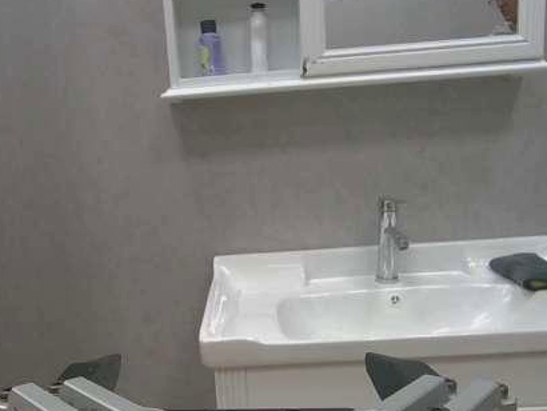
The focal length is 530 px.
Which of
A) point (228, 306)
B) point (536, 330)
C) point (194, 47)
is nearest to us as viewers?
point (536, 330)

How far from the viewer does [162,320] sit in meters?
1.164

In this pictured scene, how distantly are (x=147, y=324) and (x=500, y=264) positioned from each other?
76.4 centimetres

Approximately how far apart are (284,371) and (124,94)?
0.670 meters

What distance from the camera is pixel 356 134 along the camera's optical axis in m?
1.141

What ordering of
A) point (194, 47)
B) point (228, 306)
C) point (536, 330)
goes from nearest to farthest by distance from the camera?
point (536, 330)
point (228, 306)
point (194, 47)

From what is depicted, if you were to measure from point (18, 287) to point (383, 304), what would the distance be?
80.6 centimetres

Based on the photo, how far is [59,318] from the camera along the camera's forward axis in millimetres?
1151

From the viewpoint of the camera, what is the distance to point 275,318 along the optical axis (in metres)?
0.934

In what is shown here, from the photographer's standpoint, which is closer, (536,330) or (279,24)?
(536,330)

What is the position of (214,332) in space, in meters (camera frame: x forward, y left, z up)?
(0.805, 0.093, -0.199)

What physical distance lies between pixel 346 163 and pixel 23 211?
2.342ft

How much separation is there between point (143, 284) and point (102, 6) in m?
0.595

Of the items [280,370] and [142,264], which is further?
[142,264]

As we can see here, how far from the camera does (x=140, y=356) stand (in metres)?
1.171

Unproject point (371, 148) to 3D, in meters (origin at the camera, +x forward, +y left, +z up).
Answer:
(1.147, -0.203, 0.117)

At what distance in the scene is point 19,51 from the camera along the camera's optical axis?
1.079 m

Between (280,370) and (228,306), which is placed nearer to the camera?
(280,370)

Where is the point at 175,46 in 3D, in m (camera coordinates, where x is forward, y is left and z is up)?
(1.024, 0.191, 0.307)

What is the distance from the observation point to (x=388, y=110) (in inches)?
44.82

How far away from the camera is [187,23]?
1.067 metres

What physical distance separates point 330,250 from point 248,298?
0.217m

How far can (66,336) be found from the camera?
1157mm
